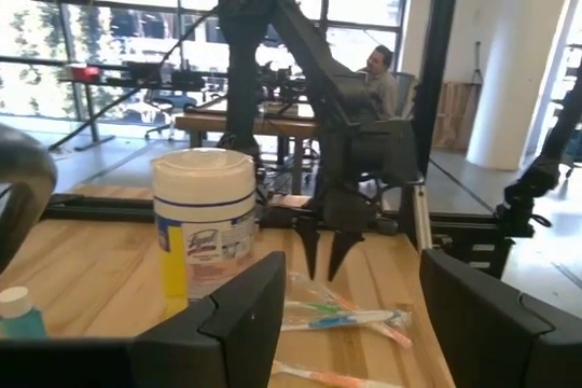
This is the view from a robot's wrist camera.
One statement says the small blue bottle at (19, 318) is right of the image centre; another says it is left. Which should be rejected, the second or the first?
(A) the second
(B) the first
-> (B)
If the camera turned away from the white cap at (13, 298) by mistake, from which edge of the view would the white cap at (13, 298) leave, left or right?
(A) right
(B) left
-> (B)
